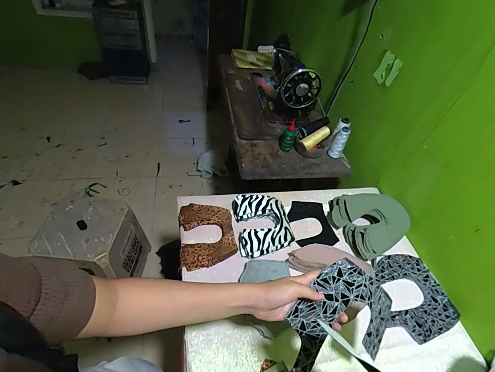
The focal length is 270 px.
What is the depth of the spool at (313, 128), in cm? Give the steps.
Edges: (297, 135), (328, 118)
Real size ≈ 12.5 cm
Apparent size = sqrt((328 - 297)^2 + (135 - 118)^2) = 35 px
Depth = focal length * real size / apparent size = 270 * 12.5 / 35 = 96.4 cm
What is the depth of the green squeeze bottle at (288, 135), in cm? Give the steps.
Edges: (294, 118), (283, 151)
Real size ≈ 11.9 cm
Apparent size = sqrt((294 - 283)^2 + (151 - 118)^2) = 35 px
Depth = focal length * real size / apparent size = 270 * 11.9 / 35 = 91.8 cm
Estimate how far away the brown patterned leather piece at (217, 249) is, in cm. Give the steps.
Edges: (193, 203), (193, 271)
Real size ≈ 16.8 cm
Apparent size = 271 - 203 = 68 px
Depth = focal length * real size / apparent size = 270 * 16.8 / 68 = 66.7 cm
